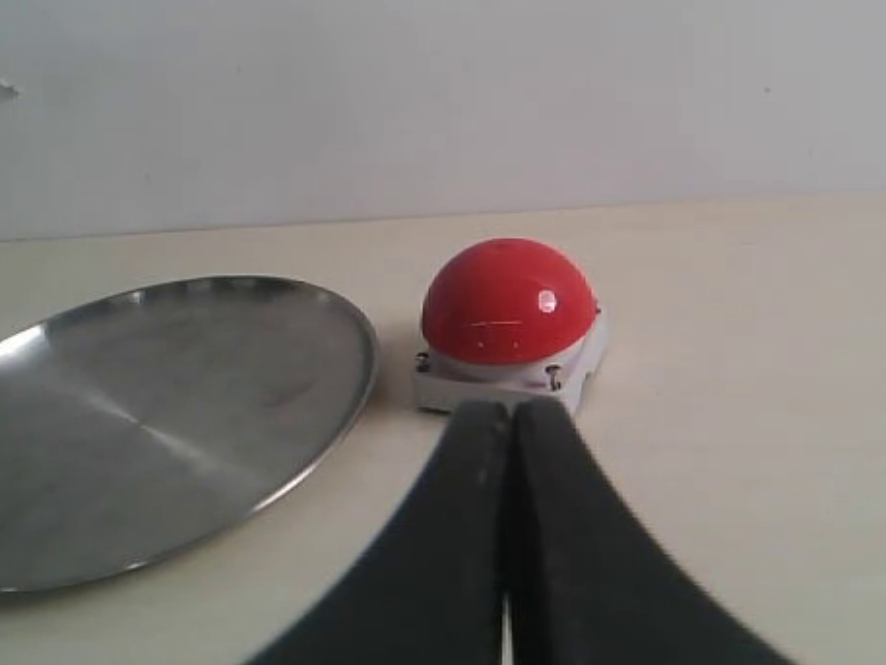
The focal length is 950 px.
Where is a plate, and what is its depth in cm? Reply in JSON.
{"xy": [130, 425], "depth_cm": 50.6}
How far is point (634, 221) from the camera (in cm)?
67.3
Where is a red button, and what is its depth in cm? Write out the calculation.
Location: (510, 301)
Edge pixels: (425, 301), (596, 301)
Span in the image = 596 - 425 = 171 px
True span ≈ 8.7 cm
Distance from the camera = focal length * true span / span in the image = 950 * 8.7 / 171 = 48.3 cm
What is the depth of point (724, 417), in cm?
46.3
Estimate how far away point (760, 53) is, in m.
0.641
